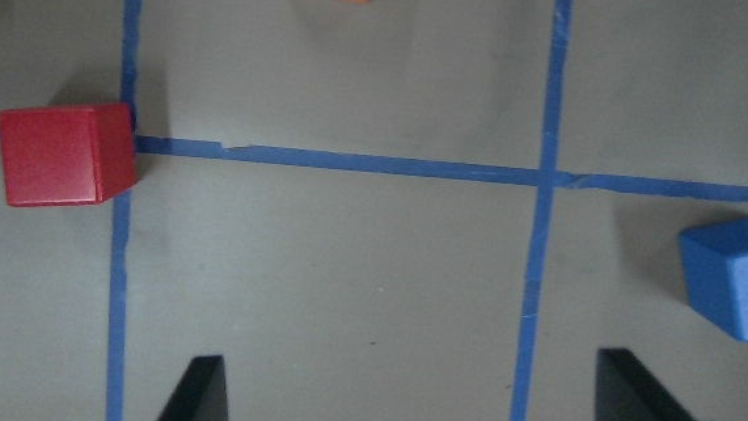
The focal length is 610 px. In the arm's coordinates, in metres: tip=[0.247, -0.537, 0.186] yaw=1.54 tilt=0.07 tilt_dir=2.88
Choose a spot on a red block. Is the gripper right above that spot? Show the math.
Red block: pixel (68, 155)
Spot straight below the gripper: (378, 230)
Offset right in the image ≈ -0.152 m
Offset up in the image ≈ 0.051 m
Image right, in the arm's axes = (cos(yaw), sin(yaw)) = (cos(1.54), sin(1.54)) = (0.031, 1.000)
Image up, in the arm's axes = (-sin(yaw), cos(yaw)) = (-1.000, 0.031)
Move = offset right × image right + offset up × image up = -0.152 × (0.031, 1.000) + 0.051 × (-1.000, 0.031) = (-0.056, -0.150) m
Goal = tip + move = (0.247, -0.537) + (-0.056, -0.150) = (0.191, -0.687) m
Length of the move = √((-0.056)² + (-0.150)²) = 0.160 m
Lined up (within 0.02 m)? 0.160 ≥ 0.02, so no
